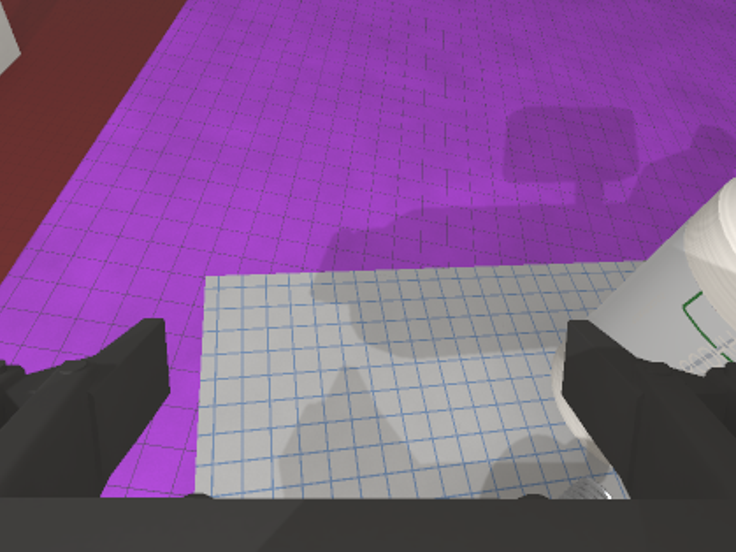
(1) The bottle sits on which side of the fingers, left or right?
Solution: Hmm, right.
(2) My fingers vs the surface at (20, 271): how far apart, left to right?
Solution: Looks like 153mm left.
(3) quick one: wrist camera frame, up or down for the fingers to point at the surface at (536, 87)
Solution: It has to go up to point at the surface at (536, 87).
